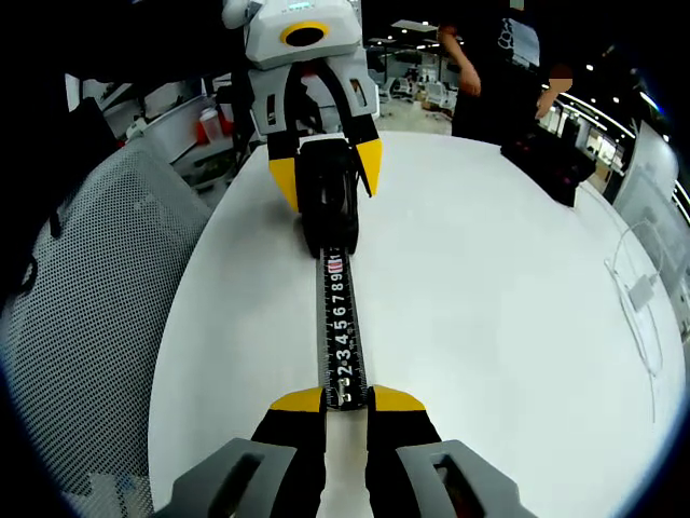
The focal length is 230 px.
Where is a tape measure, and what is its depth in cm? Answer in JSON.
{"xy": [343, 378], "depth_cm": 11.9}
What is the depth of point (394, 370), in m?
0.133
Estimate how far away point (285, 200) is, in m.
0.263
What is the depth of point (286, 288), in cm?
17.8
